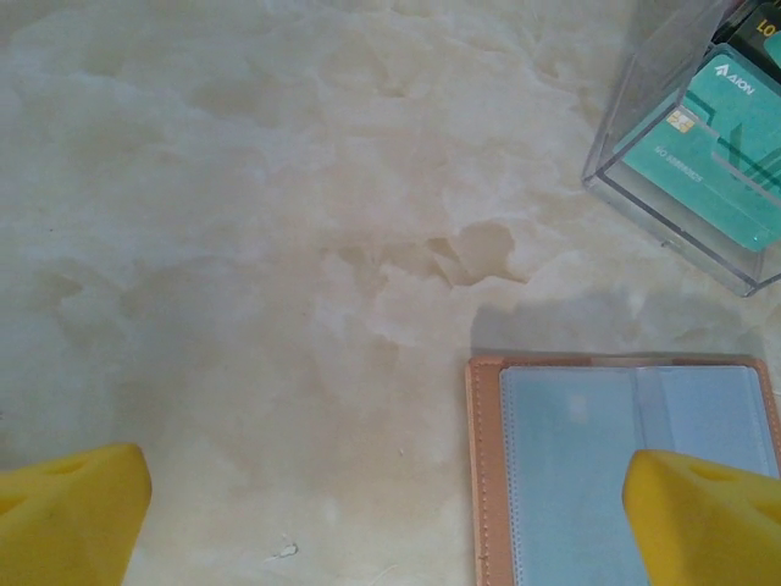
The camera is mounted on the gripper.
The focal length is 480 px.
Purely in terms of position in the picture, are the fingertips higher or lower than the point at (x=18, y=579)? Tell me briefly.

The fingertips are higher in the picture.

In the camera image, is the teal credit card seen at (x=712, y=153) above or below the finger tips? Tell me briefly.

In the camera image, the teal credit card seen at (x=712, y=153) is above the finger tips.

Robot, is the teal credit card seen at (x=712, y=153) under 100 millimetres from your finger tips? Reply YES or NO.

NO

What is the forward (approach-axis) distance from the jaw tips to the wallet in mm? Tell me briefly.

Something like 73 millimetres.

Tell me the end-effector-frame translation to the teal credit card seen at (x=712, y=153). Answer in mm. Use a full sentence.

It's 143 millimetres right, 37 millimetres up and 148 millimetres forward in the gripper's frame.

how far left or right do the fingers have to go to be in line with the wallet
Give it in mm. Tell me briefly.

Roughly 66 millimetres right for the wallet.

